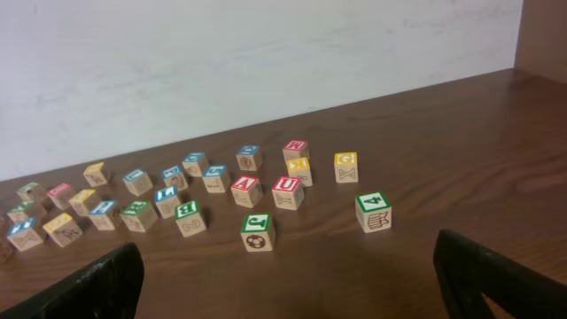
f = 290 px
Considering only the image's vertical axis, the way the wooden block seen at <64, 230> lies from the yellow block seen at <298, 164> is down.
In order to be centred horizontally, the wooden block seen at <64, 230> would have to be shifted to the right.
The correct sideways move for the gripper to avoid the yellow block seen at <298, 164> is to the left.
